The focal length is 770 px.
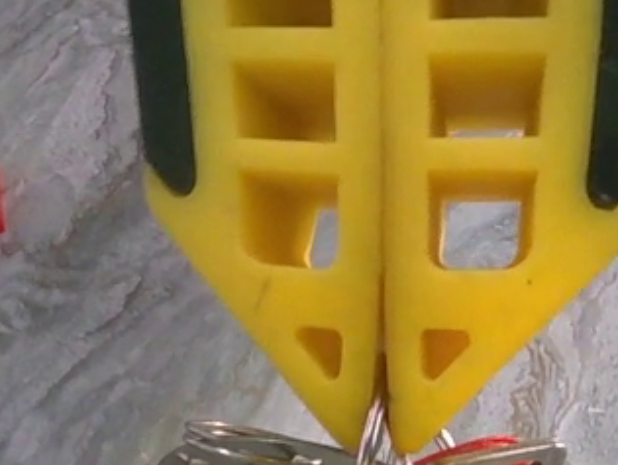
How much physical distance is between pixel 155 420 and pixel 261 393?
0.045 metres

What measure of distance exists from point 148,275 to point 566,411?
8.01 inches

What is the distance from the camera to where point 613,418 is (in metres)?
0.288

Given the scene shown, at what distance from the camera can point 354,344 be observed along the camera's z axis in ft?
0.268

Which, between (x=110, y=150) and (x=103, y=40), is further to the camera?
(x=103, y=40)

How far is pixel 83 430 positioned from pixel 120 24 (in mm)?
354

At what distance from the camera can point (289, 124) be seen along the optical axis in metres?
0.089

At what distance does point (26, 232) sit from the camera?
0.420 m

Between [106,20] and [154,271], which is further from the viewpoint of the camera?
[106,20]

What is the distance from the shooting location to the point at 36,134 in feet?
1.603

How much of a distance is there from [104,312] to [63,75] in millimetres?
235

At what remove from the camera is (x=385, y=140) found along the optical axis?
75 millimetres

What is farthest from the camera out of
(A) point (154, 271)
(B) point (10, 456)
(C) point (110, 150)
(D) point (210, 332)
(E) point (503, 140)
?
(C) point (110, 150)

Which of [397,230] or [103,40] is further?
[103,40]

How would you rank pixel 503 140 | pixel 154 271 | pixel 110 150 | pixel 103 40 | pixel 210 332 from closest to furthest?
pixel 503 140 < pixel 210 332 < pixel 154 271 < pixel 110 150 < pixel 103 40

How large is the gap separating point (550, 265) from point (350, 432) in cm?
2.8

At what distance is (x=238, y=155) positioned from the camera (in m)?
0.079

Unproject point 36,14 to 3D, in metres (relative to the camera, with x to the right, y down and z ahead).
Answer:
(-0.218, -0.174, 0.613)

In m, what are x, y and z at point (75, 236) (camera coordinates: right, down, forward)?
(-0.125, 0.002, 0.411)

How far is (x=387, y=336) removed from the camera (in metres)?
0.082

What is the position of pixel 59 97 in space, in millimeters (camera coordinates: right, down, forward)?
(-168, -91, 516)

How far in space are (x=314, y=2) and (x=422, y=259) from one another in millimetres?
30

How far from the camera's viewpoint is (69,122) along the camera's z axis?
1.614 feet
